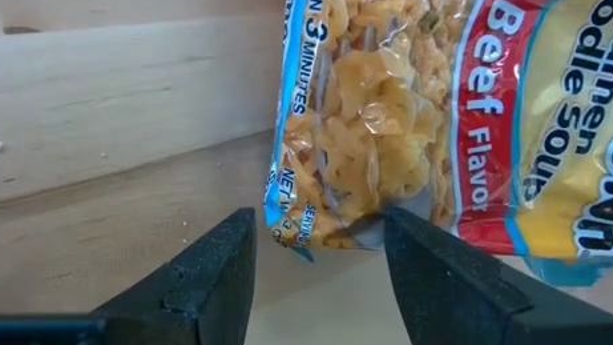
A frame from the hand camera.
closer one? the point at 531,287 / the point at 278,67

point at 531,287

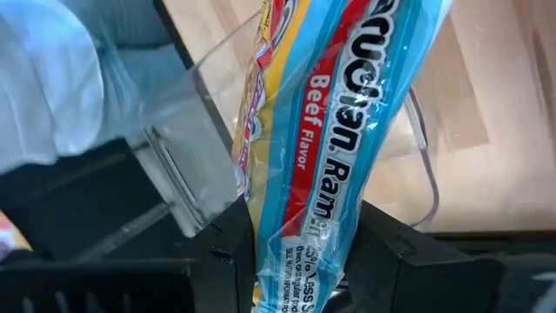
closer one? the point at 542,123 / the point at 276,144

point at 276,144

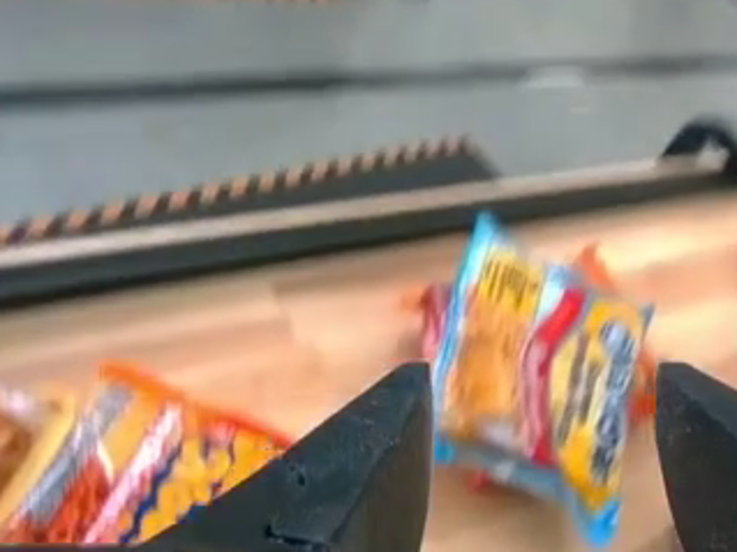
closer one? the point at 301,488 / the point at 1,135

point at 301,488

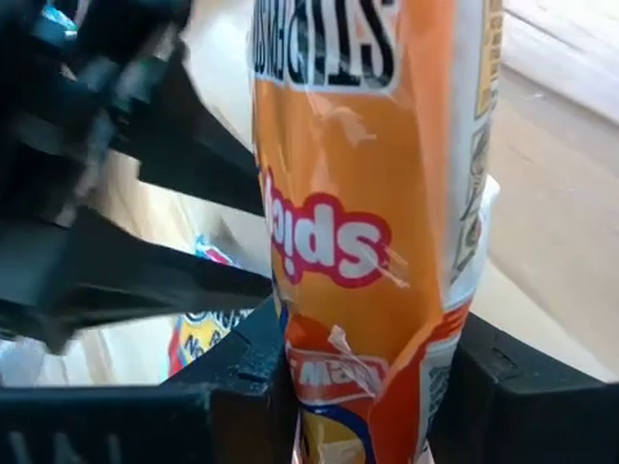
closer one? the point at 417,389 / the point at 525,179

point at 417,389

